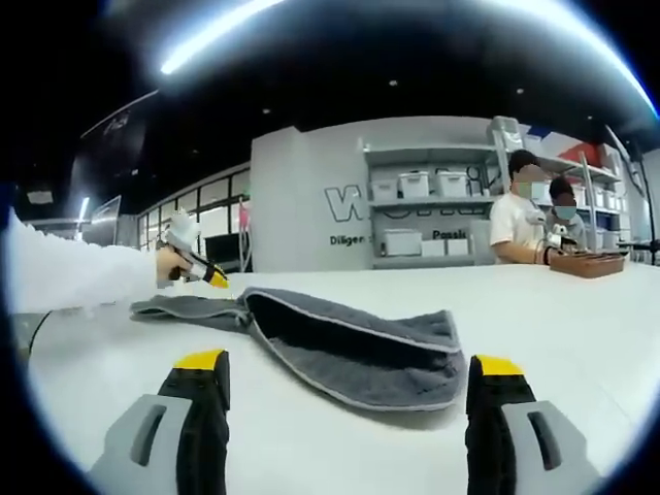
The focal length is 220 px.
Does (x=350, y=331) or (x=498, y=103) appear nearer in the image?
(x=350, y=331)

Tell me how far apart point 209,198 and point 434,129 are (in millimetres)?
4465

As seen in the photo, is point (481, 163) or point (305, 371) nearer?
point (305, 371)

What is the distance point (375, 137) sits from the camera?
2583 millimetres

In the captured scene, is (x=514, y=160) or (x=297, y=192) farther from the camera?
(x=297, y=192)

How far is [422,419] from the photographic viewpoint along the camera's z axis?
0.129 meters

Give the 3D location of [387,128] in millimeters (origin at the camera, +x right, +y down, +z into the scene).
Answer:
(602, -1736, 2535)

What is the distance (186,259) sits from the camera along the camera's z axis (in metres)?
0.388

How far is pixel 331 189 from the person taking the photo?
2776mm

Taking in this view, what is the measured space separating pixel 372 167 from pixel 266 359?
105.07 inches

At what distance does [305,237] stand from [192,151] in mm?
2573

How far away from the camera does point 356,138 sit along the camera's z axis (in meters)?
2.649

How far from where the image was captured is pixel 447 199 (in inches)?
72.18

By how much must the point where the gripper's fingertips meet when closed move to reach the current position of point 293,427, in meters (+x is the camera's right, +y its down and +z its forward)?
(-0.050, 0.079, 0.003)

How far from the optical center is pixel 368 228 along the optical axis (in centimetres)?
269.1

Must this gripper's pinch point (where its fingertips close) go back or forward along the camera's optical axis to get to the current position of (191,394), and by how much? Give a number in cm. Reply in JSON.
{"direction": "back", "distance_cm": 6.2}

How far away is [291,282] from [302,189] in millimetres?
2283

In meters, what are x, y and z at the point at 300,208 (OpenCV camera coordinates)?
(-0.565, -0.656, 2.873)

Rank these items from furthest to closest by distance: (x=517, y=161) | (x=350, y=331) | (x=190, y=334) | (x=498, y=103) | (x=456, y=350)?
(x=498, y=103)
(x=517, y=161)
(x=190, y=334)
(x=350, y=331)
(x=456, y=350)

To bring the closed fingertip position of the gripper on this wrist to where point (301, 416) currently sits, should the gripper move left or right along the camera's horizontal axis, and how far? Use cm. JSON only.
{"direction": "left", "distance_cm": 4.5}

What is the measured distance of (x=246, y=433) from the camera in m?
0.116

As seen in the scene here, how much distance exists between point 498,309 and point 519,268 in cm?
60.6

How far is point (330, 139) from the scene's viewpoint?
2.734 meters

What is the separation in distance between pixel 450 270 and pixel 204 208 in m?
4.910

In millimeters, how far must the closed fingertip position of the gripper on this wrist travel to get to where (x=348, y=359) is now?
115

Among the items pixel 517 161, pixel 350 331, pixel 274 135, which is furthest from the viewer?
pixel 274 135

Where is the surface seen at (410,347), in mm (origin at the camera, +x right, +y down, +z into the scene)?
(73, 95, 211)
